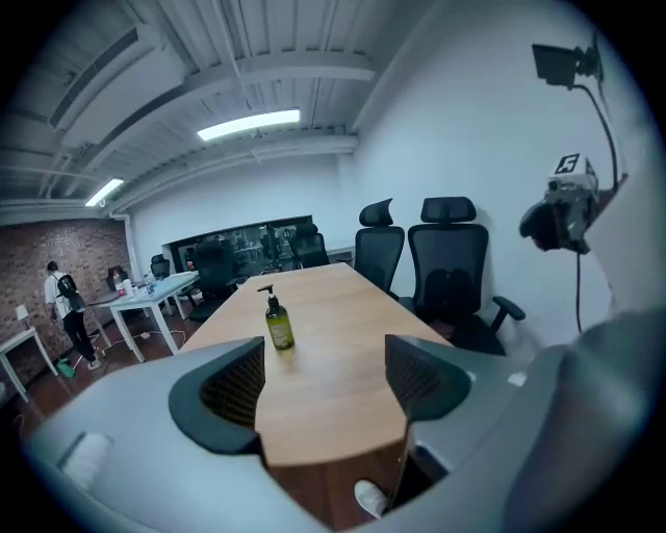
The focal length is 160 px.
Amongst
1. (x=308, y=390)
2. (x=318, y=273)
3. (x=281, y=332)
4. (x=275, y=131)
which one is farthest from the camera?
(x=275, y=131)

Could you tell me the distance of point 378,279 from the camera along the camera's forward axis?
0.896 meters

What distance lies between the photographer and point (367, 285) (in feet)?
2.356

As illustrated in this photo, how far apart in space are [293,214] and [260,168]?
93.7 centimetres

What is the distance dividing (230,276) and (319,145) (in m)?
1.970

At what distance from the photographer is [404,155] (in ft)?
3.894

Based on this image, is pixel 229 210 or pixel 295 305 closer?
pixel 295 305

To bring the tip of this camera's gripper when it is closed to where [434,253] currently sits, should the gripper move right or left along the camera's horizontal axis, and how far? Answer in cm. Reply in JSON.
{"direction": "right", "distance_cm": 57.0}

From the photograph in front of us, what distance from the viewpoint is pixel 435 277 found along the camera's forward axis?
31.35 inches

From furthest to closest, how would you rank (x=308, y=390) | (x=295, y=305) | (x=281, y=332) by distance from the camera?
(x=295, y=305) → (x=281, y=332) → (x=308, y=390)

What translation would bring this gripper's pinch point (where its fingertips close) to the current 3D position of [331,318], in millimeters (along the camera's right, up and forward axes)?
(-9, -118, 381)

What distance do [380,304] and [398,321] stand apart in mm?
121

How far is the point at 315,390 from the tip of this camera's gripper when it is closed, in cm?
20.8

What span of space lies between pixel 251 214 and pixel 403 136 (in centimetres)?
223.4

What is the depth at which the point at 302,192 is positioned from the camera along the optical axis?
2.364 meters

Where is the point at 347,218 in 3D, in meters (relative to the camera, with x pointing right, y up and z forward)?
(0.253, 0.782, 2.545)

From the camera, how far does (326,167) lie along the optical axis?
2375mm

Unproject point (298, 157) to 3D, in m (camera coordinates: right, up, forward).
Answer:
(-0.548, 1.747, 2.235)

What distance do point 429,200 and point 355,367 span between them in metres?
0.938

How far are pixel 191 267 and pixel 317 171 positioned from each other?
2.751 m

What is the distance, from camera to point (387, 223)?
2.835 ft

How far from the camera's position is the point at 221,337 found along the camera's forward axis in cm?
40.0

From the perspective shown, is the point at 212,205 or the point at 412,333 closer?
the point at 412,333

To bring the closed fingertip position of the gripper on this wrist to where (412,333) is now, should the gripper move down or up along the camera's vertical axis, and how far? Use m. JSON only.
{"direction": "down", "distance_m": 0.122}

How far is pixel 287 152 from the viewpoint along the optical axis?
1822 mm

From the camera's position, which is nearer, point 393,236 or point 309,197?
point 393,236

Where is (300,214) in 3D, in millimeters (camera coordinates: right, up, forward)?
(-508, 803, 2426)
